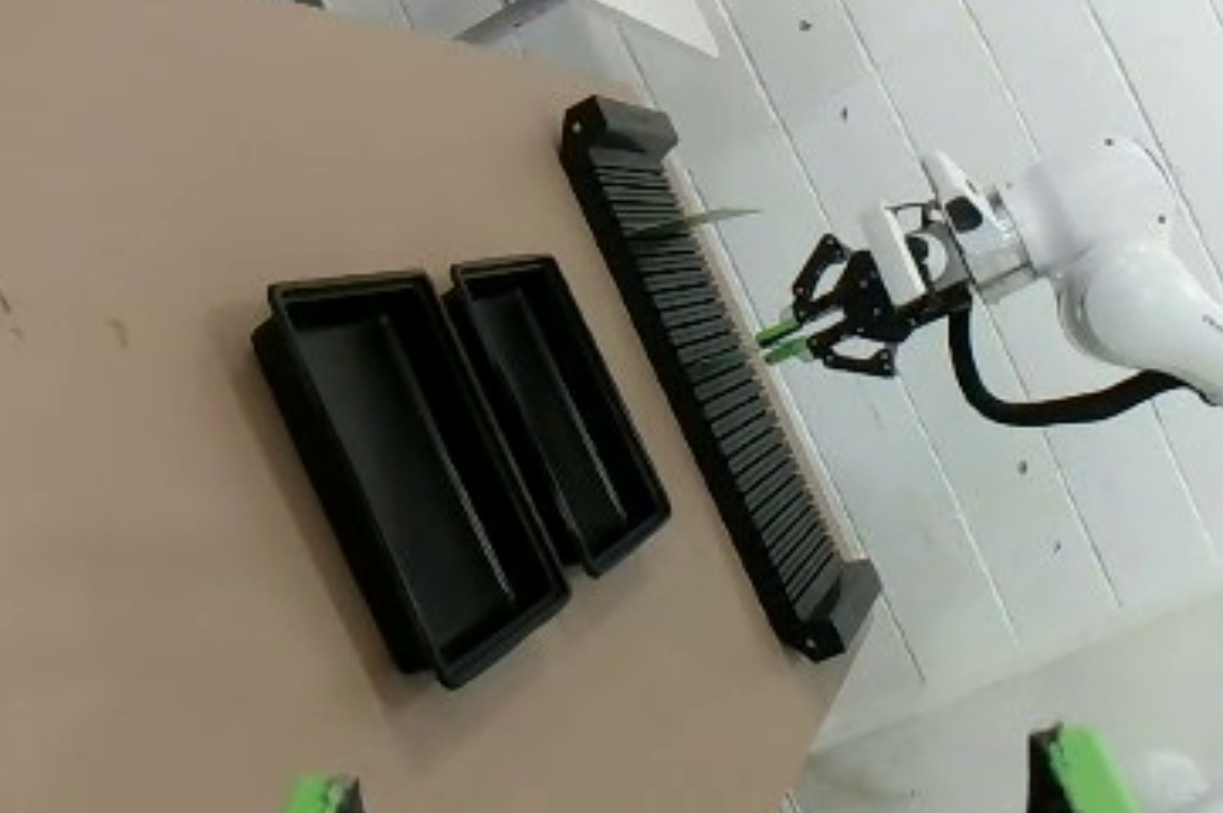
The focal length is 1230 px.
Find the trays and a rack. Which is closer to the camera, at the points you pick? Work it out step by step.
Trays: at (408, 469), depth: about 58.9 cm
Rack: at (706, 367), depth: about 98.9 cm
Compare the depths: 58.9 < 98.9
Closer to the camera: trays
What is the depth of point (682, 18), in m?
1.52
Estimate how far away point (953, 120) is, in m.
2.04
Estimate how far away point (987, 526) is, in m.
2.11
